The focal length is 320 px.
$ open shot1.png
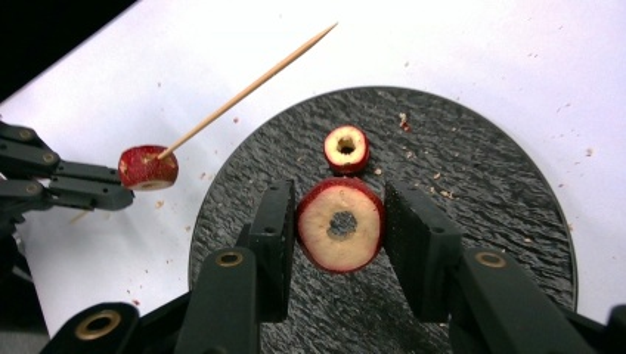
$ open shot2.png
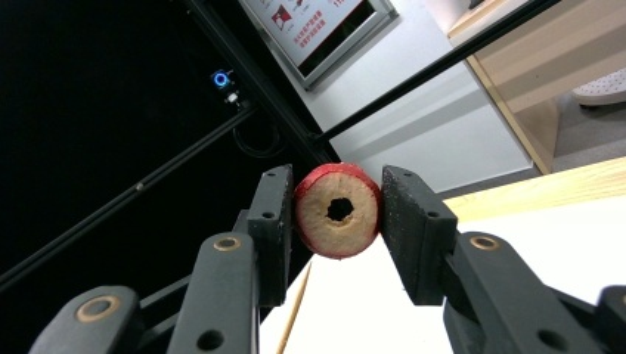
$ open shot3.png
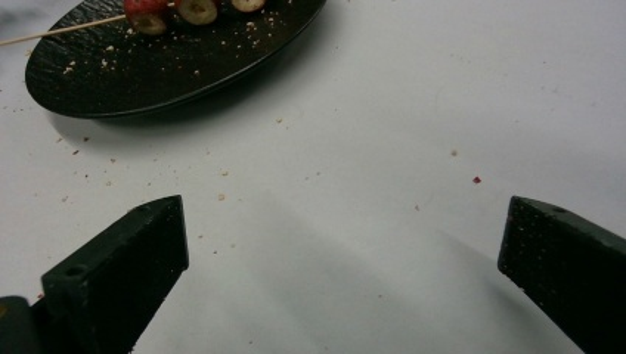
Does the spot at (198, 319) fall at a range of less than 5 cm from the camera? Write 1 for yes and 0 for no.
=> 0
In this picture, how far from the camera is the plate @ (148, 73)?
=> 19.9 cm.
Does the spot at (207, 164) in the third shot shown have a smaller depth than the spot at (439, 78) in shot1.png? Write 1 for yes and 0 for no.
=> 1
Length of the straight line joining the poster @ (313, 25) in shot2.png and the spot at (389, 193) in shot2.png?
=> 162.0 cm.
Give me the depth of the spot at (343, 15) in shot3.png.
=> 21.6 cm.
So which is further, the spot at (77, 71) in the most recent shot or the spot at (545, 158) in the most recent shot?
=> The spot at (77, 71) in the most recent shot.
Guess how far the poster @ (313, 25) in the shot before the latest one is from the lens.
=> 154.4 cm.
